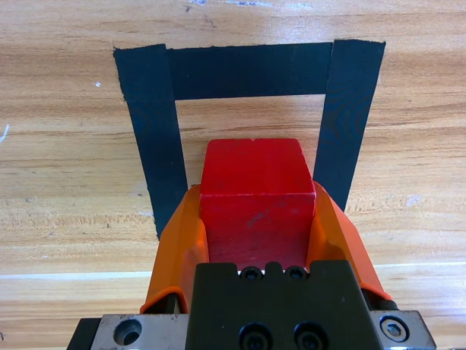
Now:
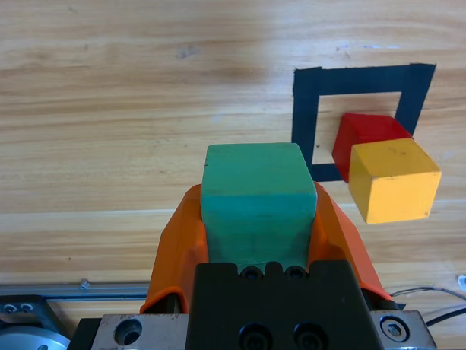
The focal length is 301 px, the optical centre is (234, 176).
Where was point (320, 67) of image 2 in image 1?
[162, 45]
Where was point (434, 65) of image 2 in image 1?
[382, 45]
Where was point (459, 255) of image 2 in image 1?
[436, 329]
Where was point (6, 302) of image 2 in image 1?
out of view
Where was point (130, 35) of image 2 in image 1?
out of view
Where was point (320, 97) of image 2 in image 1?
[177, 102]
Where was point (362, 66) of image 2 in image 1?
[244, 44]
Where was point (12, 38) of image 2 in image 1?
out of view
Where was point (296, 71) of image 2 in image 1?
[116, 52]
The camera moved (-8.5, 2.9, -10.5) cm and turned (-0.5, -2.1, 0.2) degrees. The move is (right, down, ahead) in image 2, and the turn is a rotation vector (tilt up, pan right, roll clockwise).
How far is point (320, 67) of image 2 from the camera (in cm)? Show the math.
Same point in image 1: (162, 45)
Lens distortion: small
Without the rotation = (162, 45) rotated by (0.5, 2.1, -0.2) degrees = (173, 43)
Parallax in x = 173 − 320 = -147 px
Pixels from centre = 173 − 234 = -61 px
Depth = (focal length × move right − pixels from centre × move ahead) ÷ parallax = (301 × (-8.5) − (-61) × (-10.5)) ÷ (-147) = (-2558.5 − 640.5) ÷ (-147) = -3199 ÷ (-147) = 21.8 cm
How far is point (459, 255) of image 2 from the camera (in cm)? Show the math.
Same point in image 1: (436, 329)
Lens distortion: small
Without the rotation = (436, 329) rotated by (0.5, 2.1, -0.2) degrees = (452, 329)
Parallax in y = 329 − 255 = 74 px
Pixels from centre = 329 − 176 = 153 px
Depth = (focal length × move down − pixels from centre × move ahead) ÷ parallax = (301 × 2.9 − 153 × (-10.5)) ÷ 74 = (872.9 − (-1606.5)) ÷ 74 = 2479.4 ÷ 74 = 33.5 cm
